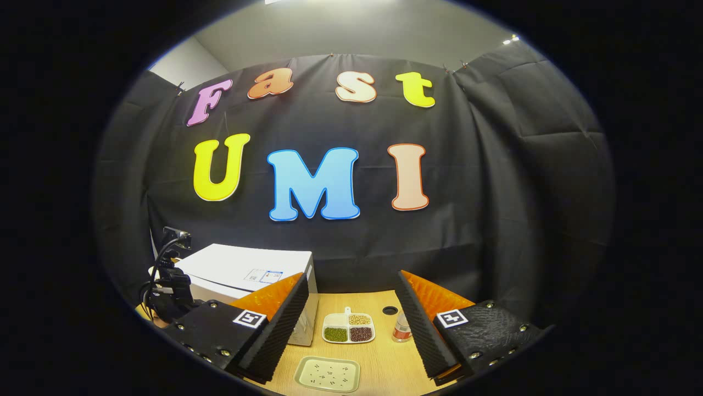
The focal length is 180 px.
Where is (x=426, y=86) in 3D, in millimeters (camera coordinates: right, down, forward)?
(379, -668, 654)

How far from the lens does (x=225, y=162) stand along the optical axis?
0.56 m

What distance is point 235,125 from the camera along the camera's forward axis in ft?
1.83

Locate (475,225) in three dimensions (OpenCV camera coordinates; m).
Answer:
(0.559, 0.122, 0.646)

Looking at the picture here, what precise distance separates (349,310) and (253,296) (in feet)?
1.77

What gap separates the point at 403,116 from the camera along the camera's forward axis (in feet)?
2.10

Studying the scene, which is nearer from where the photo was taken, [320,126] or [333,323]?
[333,323]

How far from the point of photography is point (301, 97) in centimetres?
59.6

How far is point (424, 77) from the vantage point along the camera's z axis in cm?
65.7

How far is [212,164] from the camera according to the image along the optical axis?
21.48 inches

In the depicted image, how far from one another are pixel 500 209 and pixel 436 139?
17.22 inches

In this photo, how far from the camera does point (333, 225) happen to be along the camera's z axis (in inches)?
24.08

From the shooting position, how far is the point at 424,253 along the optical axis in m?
0.64

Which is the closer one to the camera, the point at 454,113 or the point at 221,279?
the point at 221,279

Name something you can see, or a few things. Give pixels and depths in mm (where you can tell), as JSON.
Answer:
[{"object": "table", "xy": [379, 357]}, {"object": "microwave", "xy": [247, 269], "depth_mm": 368}, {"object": "pale shallow tray", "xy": [327, 374]}]

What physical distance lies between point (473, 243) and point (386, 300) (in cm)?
47.7

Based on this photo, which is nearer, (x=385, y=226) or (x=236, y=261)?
(x=236, y=261)

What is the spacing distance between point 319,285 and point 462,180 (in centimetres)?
77.1
